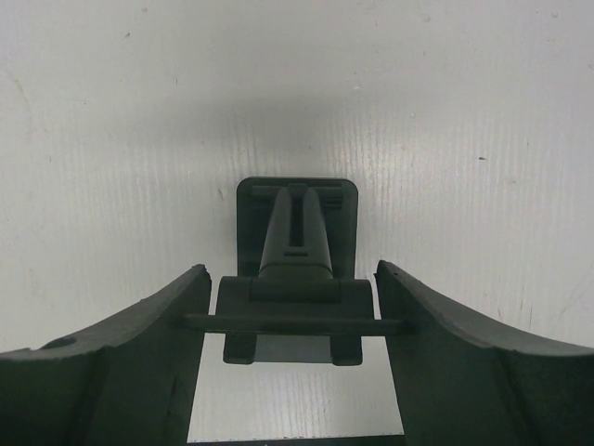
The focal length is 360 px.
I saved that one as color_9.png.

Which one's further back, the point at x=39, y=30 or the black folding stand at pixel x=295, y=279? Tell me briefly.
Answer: Probably the point at x=39, y=30.
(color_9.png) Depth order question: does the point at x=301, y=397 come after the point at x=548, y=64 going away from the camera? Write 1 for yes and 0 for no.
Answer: 1
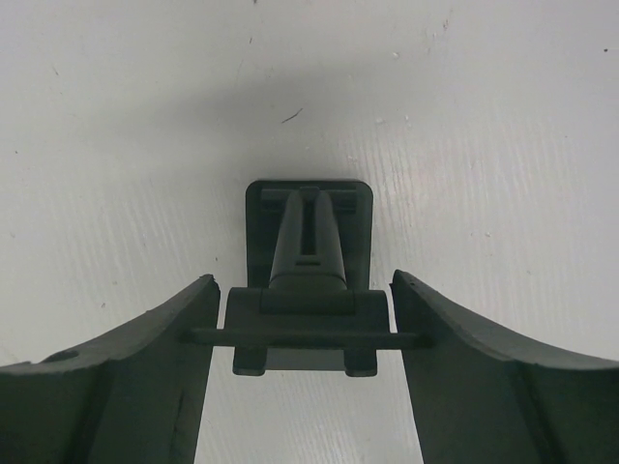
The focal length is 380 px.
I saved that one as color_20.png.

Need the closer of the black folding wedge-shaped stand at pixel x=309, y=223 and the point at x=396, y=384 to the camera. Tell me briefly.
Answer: The black folding wedge-shaped stand at pixel x=309, y=223, I think.
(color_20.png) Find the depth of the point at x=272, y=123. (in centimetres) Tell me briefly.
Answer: About 21.3 centimetres.
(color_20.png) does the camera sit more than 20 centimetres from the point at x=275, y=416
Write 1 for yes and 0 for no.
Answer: 1
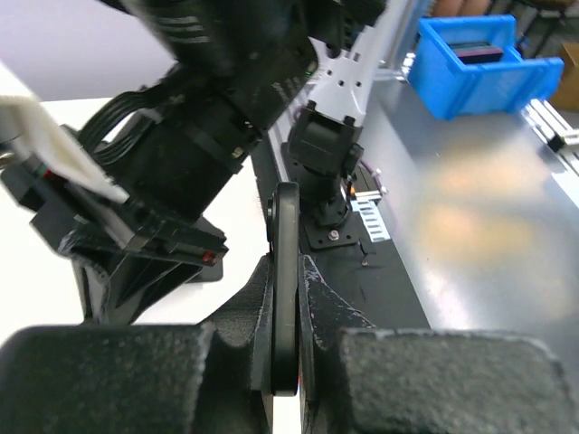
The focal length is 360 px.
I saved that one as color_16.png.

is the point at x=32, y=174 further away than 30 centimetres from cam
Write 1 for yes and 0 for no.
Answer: 0
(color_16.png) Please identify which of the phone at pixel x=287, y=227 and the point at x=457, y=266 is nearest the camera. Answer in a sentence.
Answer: It looks like the phone at pixel x=287, y=227 is nearer.
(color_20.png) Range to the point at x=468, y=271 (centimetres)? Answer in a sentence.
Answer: It's 22.4 centimetres away.
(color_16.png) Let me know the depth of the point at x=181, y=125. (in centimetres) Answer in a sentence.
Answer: It's roughly 15.7 centimetres from the lens.
